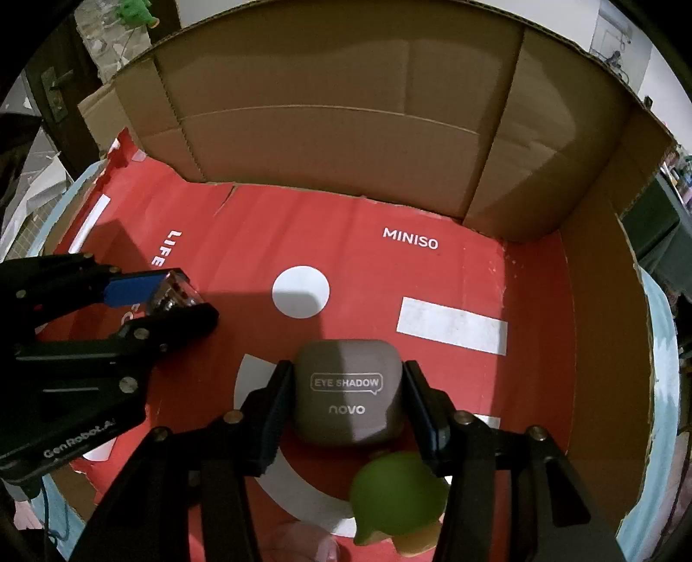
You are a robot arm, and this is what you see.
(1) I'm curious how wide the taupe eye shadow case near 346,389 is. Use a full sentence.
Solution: A grasp on the taupe eye shadow case near 346,389 requires a jaw opening of about 4.4 centimeters.
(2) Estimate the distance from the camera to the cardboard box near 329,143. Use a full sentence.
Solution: The camera is separated from the cardboard box near 329,143 by 13.9 centimeters.
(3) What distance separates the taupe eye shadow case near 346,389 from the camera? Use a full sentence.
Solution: From the viewpoint of this photo, the taupe eye shadow case near 346,389 is 10.3 centimeters away.
